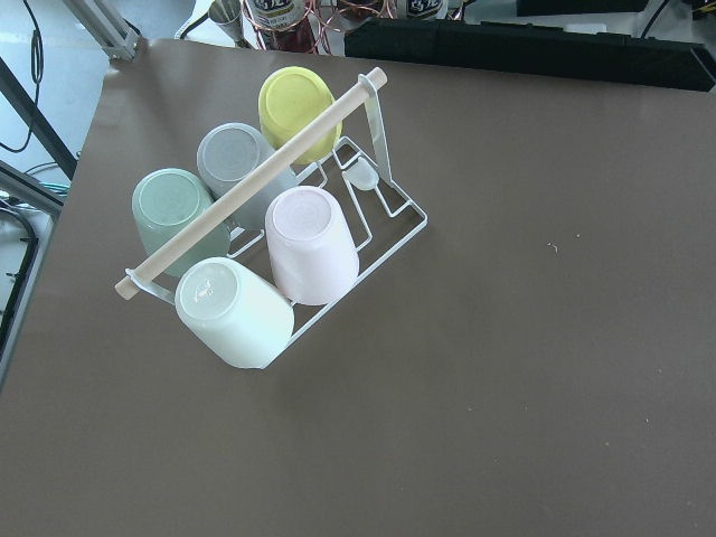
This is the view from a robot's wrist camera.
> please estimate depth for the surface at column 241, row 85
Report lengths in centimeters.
60.1 centimeters
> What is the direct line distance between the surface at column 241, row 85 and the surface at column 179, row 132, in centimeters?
8.9 centimeters
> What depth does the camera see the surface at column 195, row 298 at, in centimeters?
36.9 centimeters
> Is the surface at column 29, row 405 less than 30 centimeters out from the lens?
no
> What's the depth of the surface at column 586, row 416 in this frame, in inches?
18.5 inches
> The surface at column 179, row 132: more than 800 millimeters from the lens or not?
no
